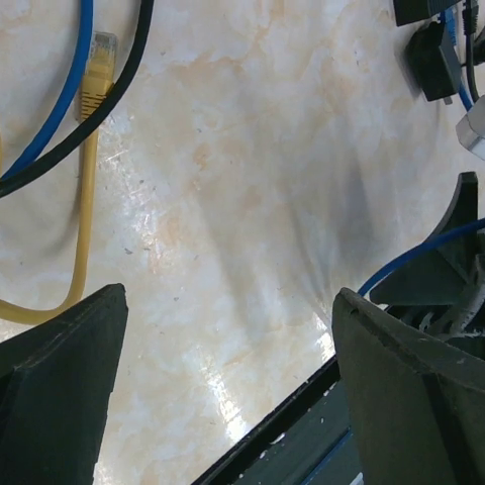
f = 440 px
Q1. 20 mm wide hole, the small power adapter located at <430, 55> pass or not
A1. nope

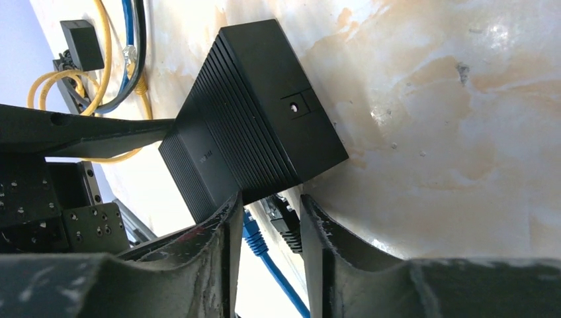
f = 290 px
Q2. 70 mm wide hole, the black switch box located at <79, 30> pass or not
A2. yep

